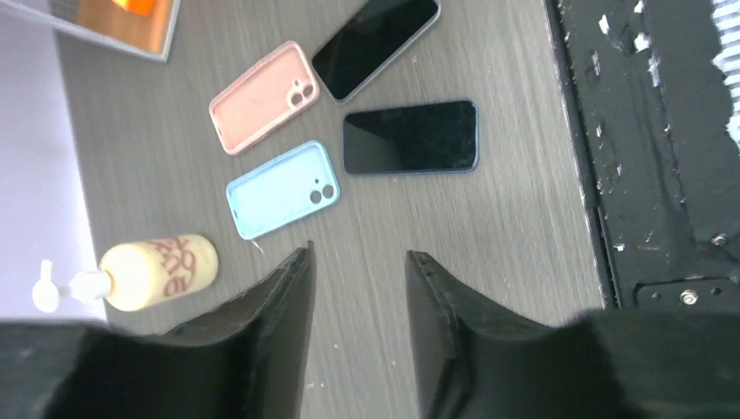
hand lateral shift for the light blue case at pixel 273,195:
Left: 0.12 m.
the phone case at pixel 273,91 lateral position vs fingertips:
Left: 0.11 m.
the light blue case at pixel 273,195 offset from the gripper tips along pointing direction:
0.23 m.
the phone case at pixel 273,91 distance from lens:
0.46 m.
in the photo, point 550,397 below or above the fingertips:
Below.
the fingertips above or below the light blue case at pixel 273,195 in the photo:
Below.
